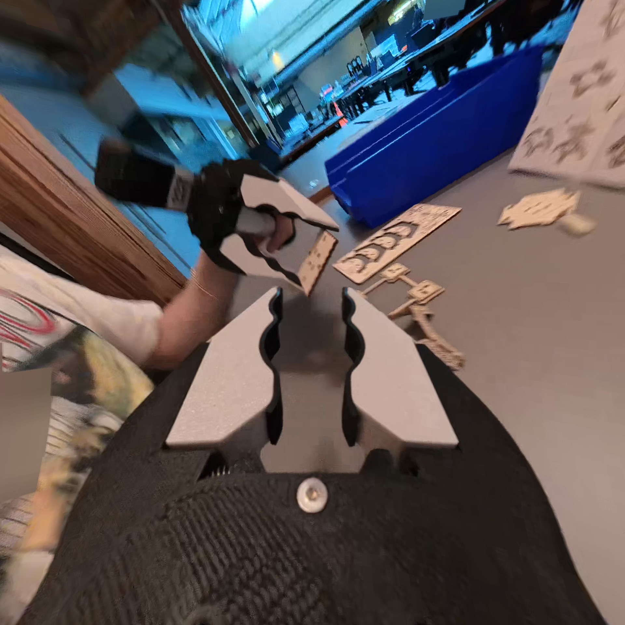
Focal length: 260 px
[request] In terms of depth, which comes first from the camera: the point at (145,229) or the point at (197,415)?
[reply] The point at (197,415).
[request] Estimate the camera's range to the point at (39,51).
[reply] 321.3 cm.
[request] What's the camera's distance to the point at (108,475)?
[reply] 5.6 cm.
[request] Between the point at (257,427) and the point at (108,475), how far is it?
[reply] 3.2 cm.
[request] What's the distance to the point at (257,427) from the camera position?
[reply] 6.9 cm.
[request] The point at (39,51) to the point at (197,415), how far?
[reply] 559.7 cm.
[request] Order the point at (292,385) and the point at (134,286) by distance to the camera: which is closest?
[reply] The point at (292,385).
